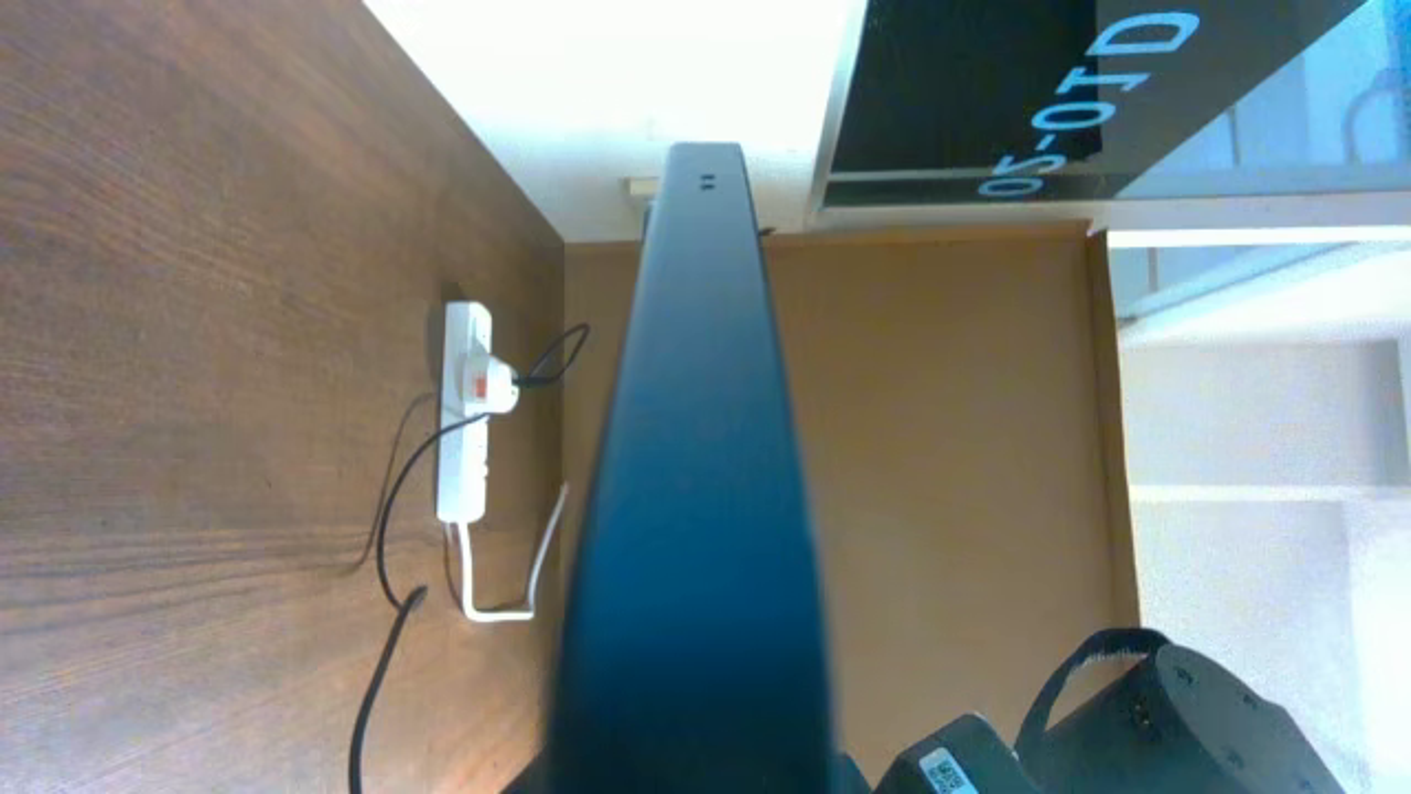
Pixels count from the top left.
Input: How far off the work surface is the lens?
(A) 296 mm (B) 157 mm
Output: (A)
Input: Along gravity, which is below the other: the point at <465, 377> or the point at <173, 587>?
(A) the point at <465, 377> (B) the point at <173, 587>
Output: (B)
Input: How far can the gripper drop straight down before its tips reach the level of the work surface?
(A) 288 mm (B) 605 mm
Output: (A)
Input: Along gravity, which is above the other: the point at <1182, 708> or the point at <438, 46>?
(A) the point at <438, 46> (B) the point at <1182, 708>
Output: (B)
